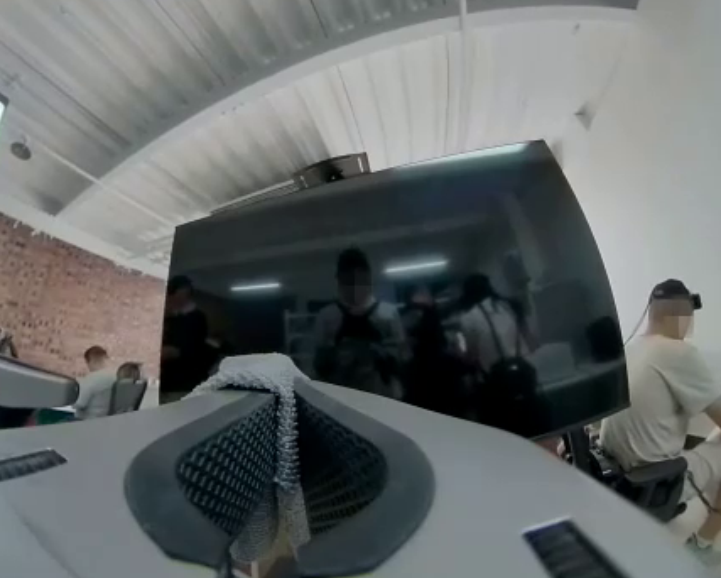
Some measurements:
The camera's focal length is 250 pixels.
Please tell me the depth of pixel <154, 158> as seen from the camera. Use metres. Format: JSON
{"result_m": 1.65}
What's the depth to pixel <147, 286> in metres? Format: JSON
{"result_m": 3.26}
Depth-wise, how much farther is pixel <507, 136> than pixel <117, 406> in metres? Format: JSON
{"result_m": 0.77}
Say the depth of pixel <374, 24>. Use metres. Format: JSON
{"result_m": 1.11}
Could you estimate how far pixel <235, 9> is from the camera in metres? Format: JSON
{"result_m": 0.80}
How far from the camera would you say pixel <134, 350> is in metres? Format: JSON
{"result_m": 2.91}
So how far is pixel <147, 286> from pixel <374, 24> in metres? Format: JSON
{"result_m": 4.55}
